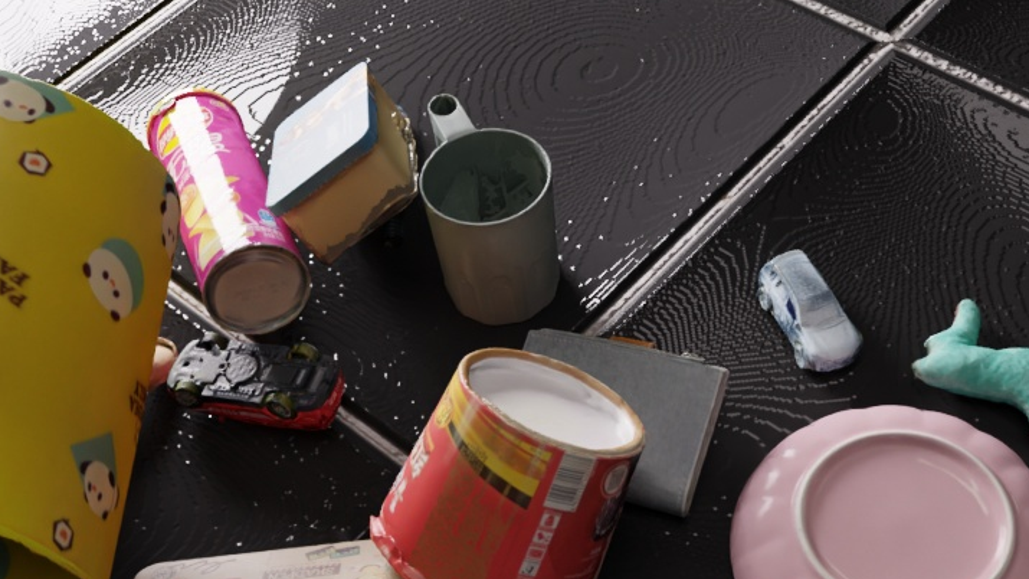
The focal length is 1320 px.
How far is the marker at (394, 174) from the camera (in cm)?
96.2
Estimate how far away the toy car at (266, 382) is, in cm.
85.7
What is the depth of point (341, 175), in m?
0.856
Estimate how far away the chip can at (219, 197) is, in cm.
89.9
